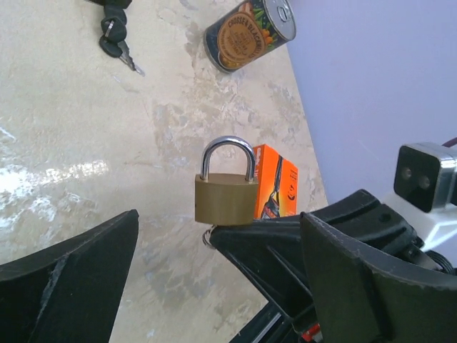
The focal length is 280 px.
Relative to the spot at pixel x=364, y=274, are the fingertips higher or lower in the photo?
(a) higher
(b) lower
a
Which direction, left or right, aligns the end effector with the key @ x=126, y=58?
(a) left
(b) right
a
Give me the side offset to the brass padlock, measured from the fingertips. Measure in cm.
0.4 cm right
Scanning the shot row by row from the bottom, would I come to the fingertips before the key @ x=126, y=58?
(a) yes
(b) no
a
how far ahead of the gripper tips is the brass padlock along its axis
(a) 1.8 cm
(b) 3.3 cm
a
